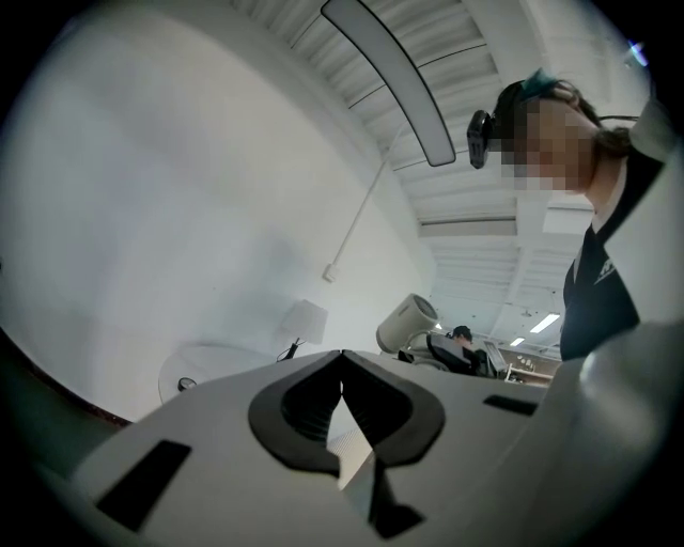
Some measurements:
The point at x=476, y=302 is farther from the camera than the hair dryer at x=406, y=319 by 2.602 meters.
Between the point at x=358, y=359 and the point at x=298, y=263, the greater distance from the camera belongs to the point at x=298, y=263.
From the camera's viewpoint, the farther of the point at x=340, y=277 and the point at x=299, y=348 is the point at x=340, y=277.
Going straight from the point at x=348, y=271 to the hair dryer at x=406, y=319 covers 0.885 meters.
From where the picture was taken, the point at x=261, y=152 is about 0.681 meters away.
